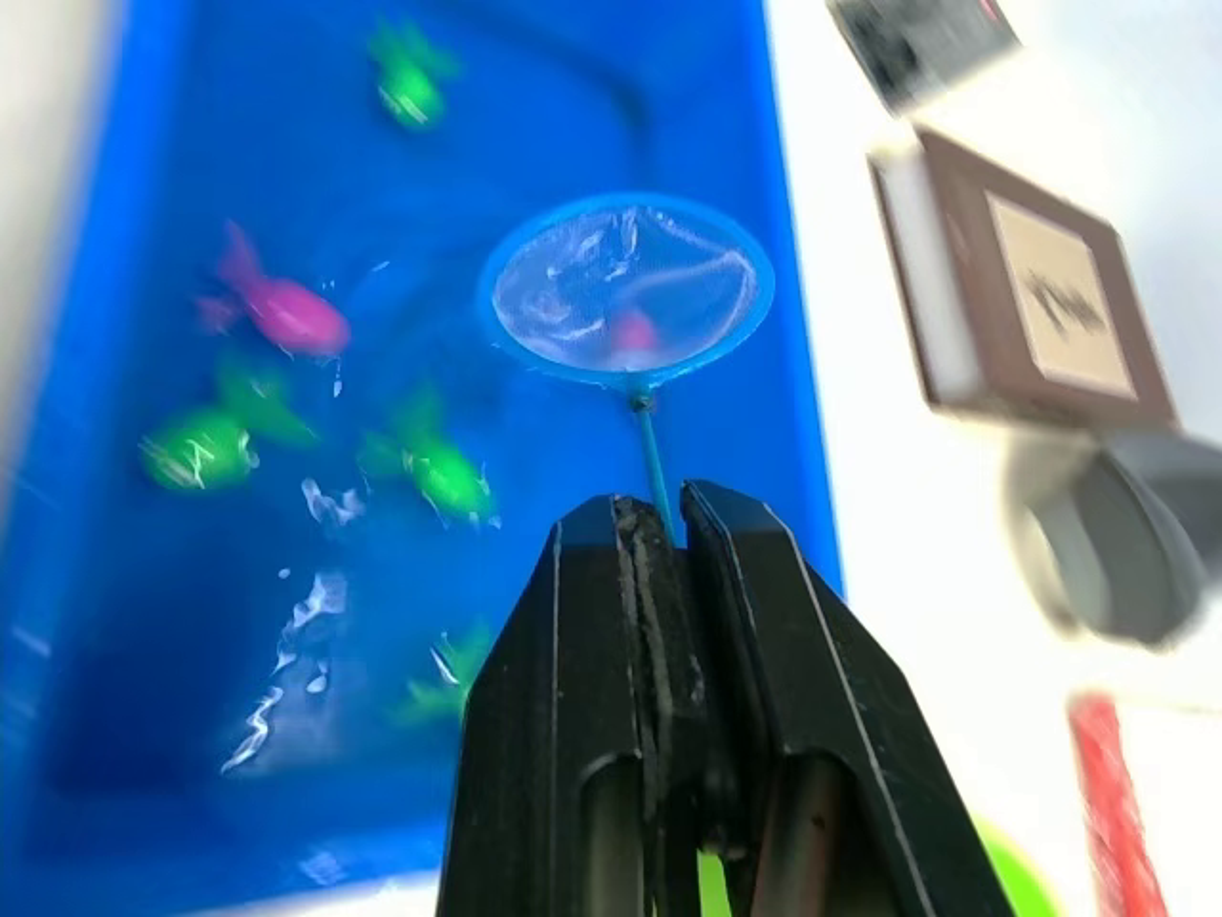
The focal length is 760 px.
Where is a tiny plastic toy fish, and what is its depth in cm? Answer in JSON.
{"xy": [409, 65], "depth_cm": 25.1}
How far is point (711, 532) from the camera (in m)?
0.076
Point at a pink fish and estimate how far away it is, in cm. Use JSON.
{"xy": [294, 316], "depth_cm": 19.7}
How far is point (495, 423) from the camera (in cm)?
23.1
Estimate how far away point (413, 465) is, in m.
0.212
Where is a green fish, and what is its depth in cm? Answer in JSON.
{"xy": [201, 453], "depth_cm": 17.9}
